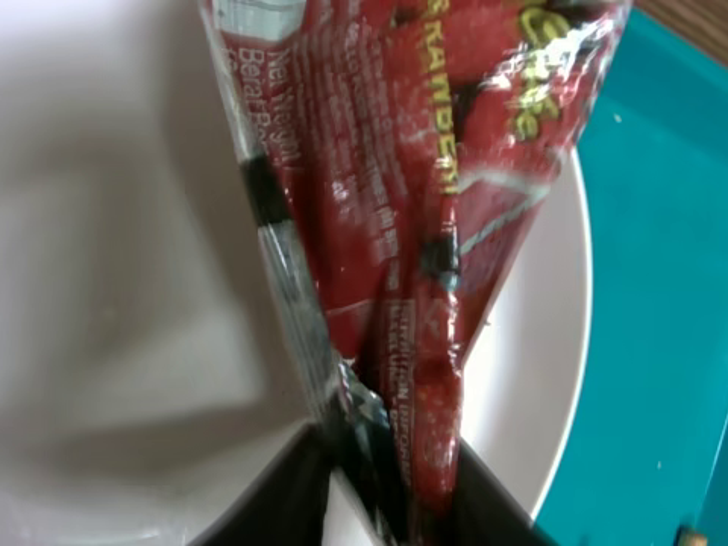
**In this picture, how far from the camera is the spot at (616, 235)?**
About 14.3 cm

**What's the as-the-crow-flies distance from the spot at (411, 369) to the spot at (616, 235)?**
About 10.5 cm

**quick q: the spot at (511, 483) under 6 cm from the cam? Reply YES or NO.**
NO

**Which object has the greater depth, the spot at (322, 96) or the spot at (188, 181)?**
The spot at (188, 181)

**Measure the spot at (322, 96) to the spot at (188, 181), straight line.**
About 4.5 cm

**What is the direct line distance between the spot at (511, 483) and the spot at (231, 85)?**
About 10.5 cm

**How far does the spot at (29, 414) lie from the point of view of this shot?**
About 9.4 cm

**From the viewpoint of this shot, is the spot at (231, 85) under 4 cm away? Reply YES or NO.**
NO

